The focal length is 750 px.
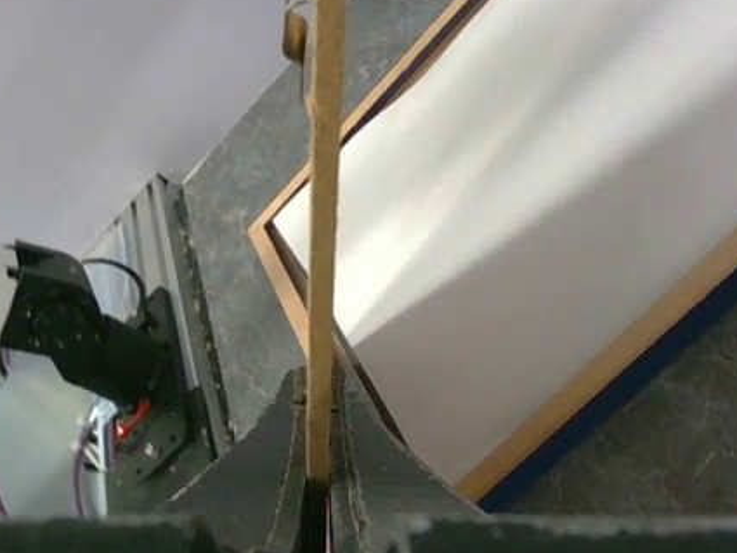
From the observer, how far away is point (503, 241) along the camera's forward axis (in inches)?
17.32

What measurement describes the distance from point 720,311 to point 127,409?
455 millimetres

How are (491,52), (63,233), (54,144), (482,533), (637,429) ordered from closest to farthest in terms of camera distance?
1. (482,533)
2. (637,429)
3. (491,52)
4. (54,144)
5. (63,233)

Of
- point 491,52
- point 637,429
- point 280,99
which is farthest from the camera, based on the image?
point 280,99

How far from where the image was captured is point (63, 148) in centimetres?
81.1

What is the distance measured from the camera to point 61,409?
2.399ft

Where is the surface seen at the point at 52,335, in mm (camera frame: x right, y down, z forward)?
(-230, 43, 532)

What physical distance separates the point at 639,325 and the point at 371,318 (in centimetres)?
18.6

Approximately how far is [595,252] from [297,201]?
0.266 metres

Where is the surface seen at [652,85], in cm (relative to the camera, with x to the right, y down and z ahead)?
(15.7, -10.5, 42.4)

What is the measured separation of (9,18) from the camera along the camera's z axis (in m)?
0.720

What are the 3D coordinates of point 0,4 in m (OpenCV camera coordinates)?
(-0.357, -0.264, 0.712)

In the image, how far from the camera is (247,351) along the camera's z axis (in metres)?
0.564

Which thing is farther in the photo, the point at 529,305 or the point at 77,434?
the point at 77,434

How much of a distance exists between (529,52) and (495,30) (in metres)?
0.052

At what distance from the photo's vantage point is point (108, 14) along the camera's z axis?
74.8 centimetres

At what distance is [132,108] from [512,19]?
0.448 m

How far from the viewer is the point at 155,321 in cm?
66.7

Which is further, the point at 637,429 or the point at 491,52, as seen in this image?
the point at 491,52

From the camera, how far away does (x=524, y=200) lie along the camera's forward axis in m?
0.446

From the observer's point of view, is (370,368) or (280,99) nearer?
(370,368)

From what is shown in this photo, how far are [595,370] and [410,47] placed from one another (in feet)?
1.117

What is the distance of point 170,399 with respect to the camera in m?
0.584
